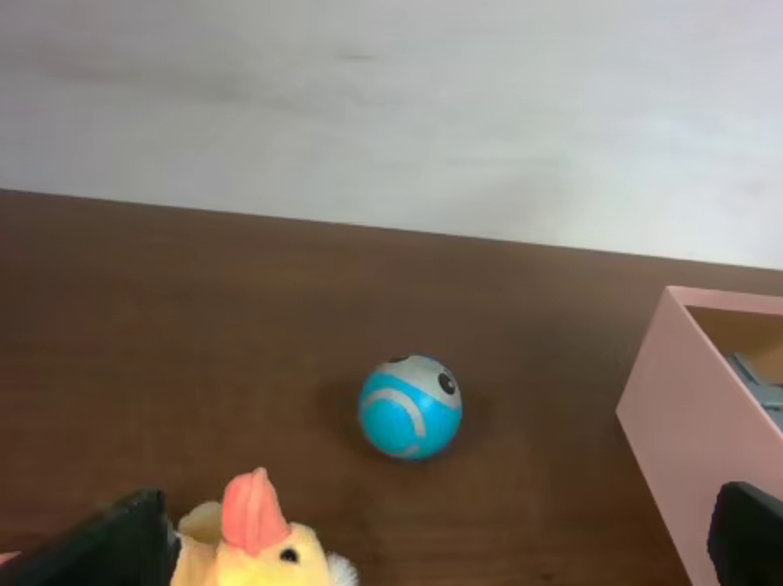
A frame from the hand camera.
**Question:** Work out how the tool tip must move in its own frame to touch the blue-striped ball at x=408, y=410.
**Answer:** left: 2.1 centimetres; down: 10.3 centimetres; forward: 17.4 centimetres

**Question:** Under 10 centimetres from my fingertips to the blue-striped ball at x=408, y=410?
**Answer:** no

